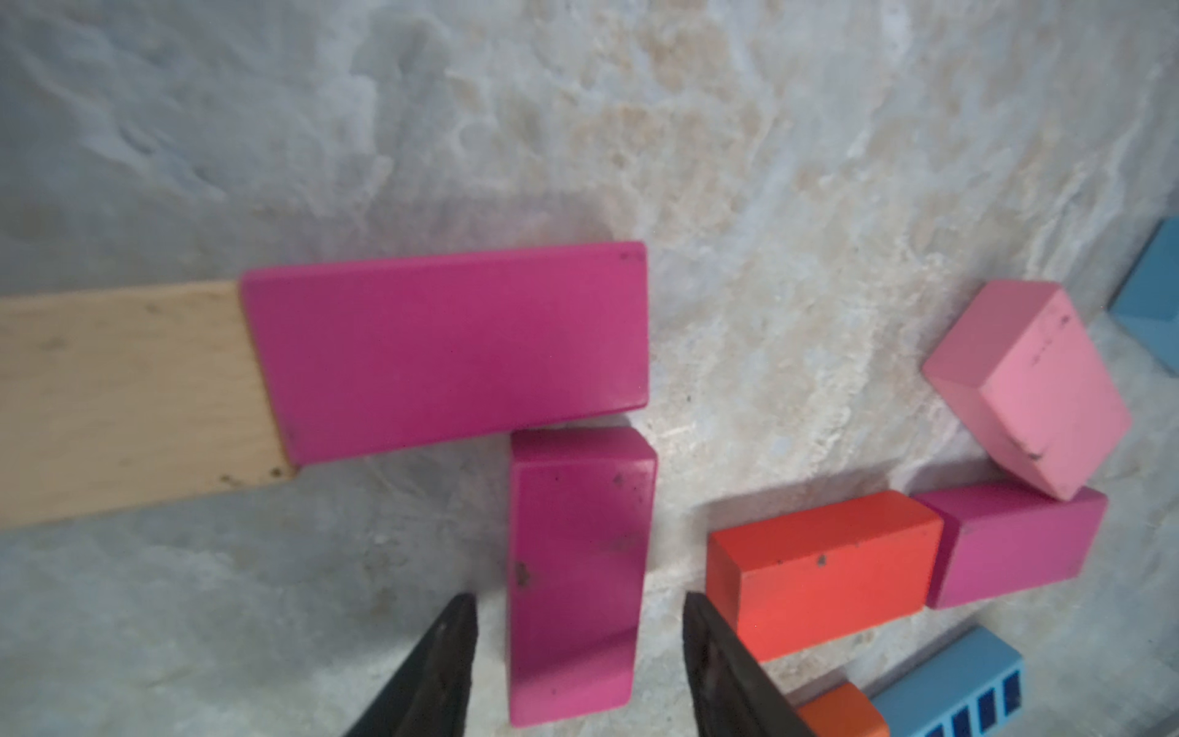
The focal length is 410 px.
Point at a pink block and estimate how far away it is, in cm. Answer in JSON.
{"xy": [583, 474], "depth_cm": 7.9}
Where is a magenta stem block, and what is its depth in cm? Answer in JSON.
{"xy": [1017, 538], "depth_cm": 11.7}
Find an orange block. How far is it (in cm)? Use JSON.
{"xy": [812, 574], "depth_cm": 10.1}
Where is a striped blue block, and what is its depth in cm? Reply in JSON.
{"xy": [960, 694], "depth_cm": 14.0}
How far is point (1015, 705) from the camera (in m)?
0.149
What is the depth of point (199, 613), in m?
0.083
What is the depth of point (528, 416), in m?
0.073
